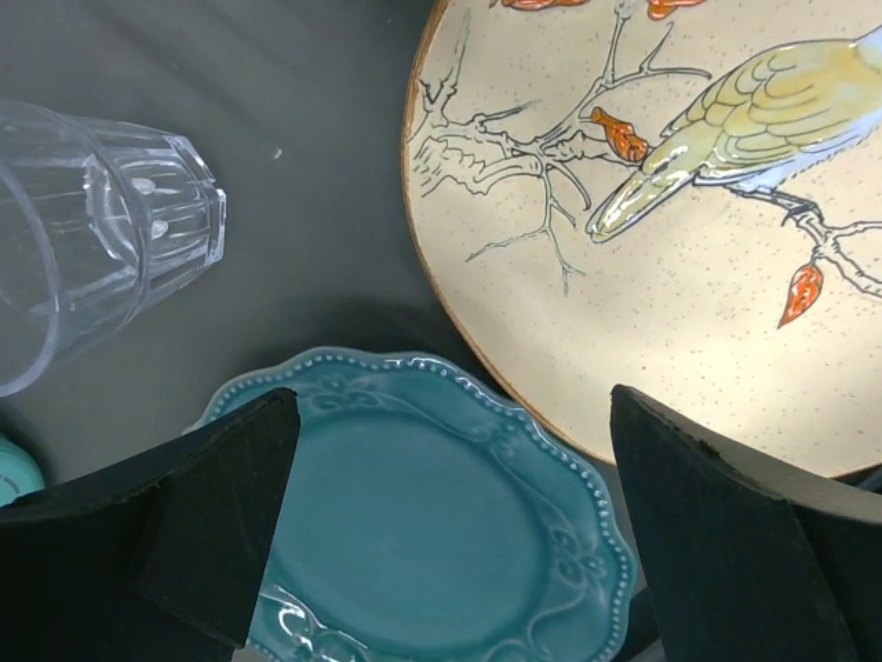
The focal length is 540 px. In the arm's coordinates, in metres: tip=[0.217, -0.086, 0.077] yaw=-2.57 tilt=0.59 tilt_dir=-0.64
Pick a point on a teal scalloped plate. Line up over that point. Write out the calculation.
Teal scalloped plate: pixel (445, 534)
Where the gripper would land: (476, 356)
Error right in the image ≈ -0.018 m
Error up in the image ≈ -0.095 m
Image right, in the arm's axes = (cos(yaw), sin(yaw)) = (cos(-2.57), sin(-2.57)) = (-0.841, -0.541)
Image up, in the arm's axes = (-sin(yaw), cos(yaw)) = (0.541, -0.841)
Move = error right × image right + error up × image up = -0.018 × (-0.841, -0.541) + (-0.095) × (0.541, -0.841) = (-0.036, 0.090) m
Goal = tip + move = (0.217, -0.086) + (-0.036, 0.090) = (0.181, 0.004) m
Length of the move = √((-0.036)² + 0.090²) = 0.097 m
Lined up before moving (within 0.02 m)? 0.097 ≥ 0.02, so no
